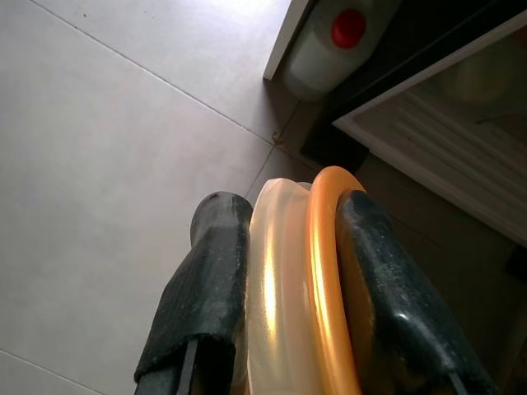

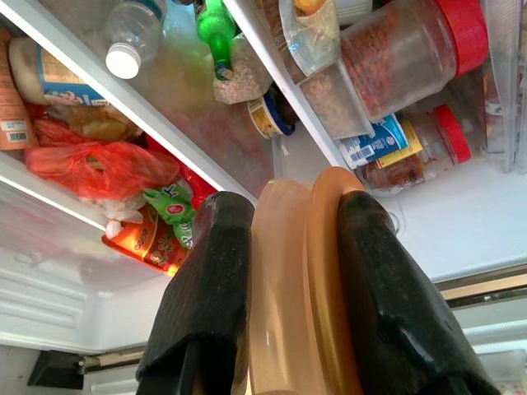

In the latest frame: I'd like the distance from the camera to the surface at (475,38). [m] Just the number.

0.309

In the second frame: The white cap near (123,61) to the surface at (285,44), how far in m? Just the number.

0.146

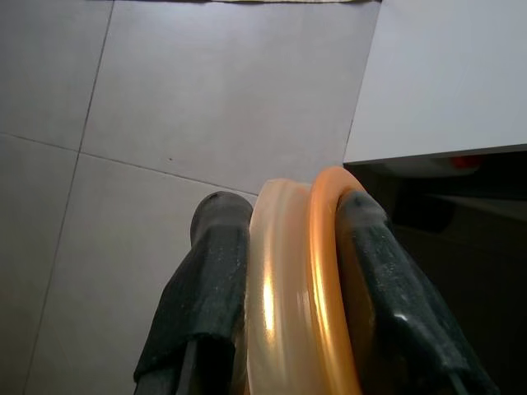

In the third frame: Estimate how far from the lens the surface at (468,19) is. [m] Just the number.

0.384

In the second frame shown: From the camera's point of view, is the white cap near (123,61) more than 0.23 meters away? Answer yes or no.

yes

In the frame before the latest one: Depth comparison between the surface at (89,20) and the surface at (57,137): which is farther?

surface at (57,137)

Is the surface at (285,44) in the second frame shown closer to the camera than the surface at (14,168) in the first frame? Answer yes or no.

yes

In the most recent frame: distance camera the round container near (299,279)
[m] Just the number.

0.069

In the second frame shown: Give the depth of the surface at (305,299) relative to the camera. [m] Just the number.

0.067

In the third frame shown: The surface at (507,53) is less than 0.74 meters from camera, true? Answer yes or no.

yes

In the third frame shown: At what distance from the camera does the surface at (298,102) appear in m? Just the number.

0.644

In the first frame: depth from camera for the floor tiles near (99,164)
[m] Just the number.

0.613

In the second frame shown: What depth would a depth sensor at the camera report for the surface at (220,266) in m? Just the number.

0.064

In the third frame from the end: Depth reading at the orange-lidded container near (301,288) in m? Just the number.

0.067

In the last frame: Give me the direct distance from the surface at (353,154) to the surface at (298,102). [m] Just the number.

0.146

